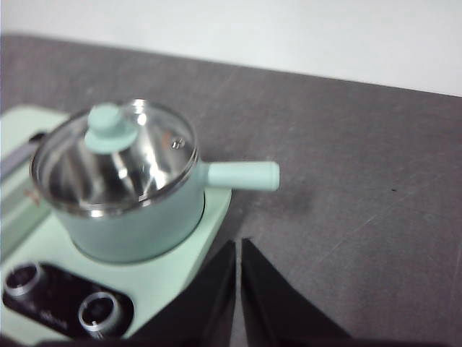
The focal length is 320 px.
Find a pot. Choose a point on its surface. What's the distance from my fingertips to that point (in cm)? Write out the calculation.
Where the fingertips would meet: pixel (239, 250), depth ≈ 12.3 cm
Pot: pixel (120, 173), depth ≈ 31.9 cm
Ahead = object depth − fingertip depth = 31.9 − 12.3 = 19.6 cm
Right of the fingertips ≈ -11.4 cm
Down from the fingertips ≈ -2.8 cm
Distance = √(ahead² + right² + down²) = √(19.6² + (-11.4)² + (-2.8)²) = 22.8 cm
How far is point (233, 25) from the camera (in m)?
0.703
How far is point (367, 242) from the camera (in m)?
0.412
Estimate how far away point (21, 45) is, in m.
0.851
